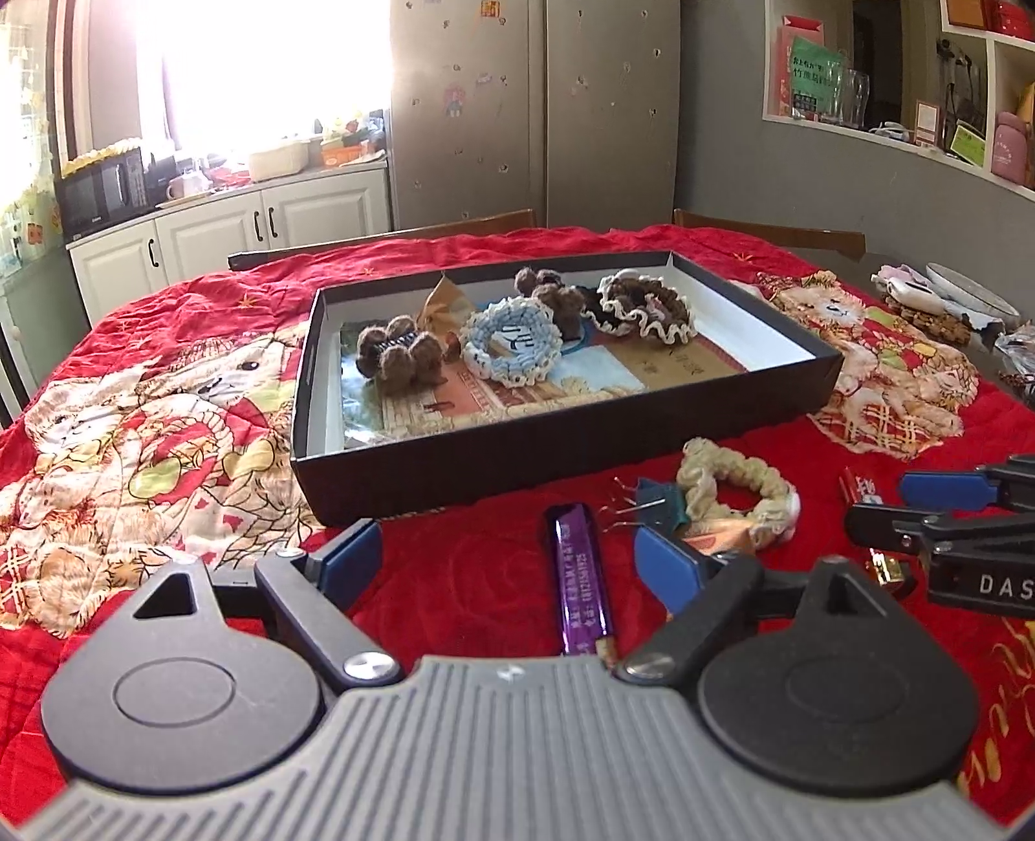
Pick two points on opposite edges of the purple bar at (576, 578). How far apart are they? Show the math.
True span ≈ 1.8 cm
Endpoints: (557, 582), (602, 575)
Span in pixels = √((602 - 557)² + (582 - 575)²) = 46 px
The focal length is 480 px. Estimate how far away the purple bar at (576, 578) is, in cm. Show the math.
Depth = focal length × true span / span in pixels = 480 × 1.8 / 46 = 18.8 cm
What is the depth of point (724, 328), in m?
0.35
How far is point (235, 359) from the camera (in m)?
0.33
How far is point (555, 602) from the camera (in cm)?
16.9
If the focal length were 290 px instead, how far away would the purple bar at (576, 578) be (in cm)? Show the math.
Depth = focal length × true span / span in pixels = 290 × 1.8 / 46 = 11.3 cm
